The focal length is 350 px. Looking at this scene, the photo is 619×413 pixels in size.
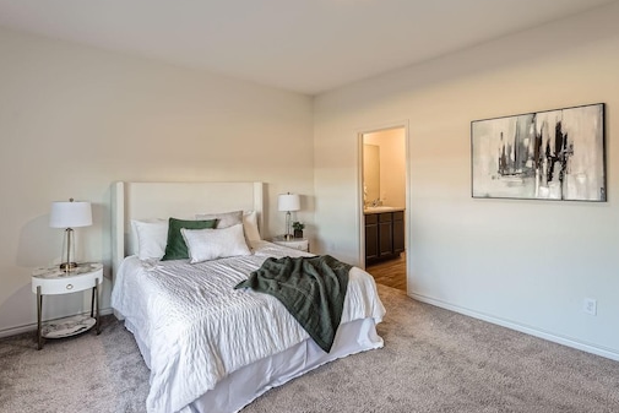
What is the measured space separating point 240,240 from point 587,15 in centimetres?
356

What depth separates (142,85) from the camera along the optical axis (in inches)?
147

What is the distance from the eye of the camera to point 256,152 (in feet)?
15.4

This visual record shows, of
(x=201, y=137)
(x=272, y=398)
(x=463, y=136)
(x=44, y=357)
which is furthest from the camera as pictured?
(x=201, y=137)

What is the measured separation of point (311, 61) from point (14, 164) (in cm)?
297

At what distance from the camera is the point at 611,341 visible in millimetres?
2608

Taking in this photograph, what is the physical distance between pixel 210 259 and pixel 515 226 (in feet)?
9.27

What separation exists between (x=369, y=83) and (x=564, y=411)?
3.70m

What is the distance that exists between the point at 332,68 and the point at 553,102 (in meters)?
2.27

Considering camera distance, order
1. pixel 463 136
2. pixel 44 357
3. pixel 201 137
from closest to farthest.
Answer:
1. pixel 44 357
2. pixel 463 136
3. pixel 201 137

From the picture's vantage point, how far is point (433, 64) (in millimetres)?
3607

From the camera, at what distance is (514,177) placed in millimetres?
3029

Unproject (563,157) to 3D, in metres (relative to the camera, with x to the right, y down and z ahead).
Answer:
(2.06, -0.40, 2.71)

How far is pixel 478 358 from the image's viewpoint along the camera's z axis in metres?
2.67

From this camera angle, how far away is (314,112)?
5.26 m

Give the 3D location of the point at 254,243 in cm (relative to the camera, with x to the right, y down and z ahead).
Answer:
(-63, 41, 408)

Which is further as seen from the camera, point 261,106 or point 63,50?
point 261,106

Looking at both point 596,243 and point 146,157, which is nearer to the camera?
point 596,243

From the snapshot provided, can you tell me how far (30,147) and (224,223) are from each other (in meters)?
1.85

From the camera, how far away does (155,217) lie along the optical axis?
3.74m

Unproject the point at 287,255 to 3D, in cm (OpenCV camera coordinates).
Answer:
(-21, 47, 347)

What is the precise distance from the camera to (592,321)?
8.83ft

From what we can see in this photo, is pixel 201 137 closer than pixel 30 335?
No
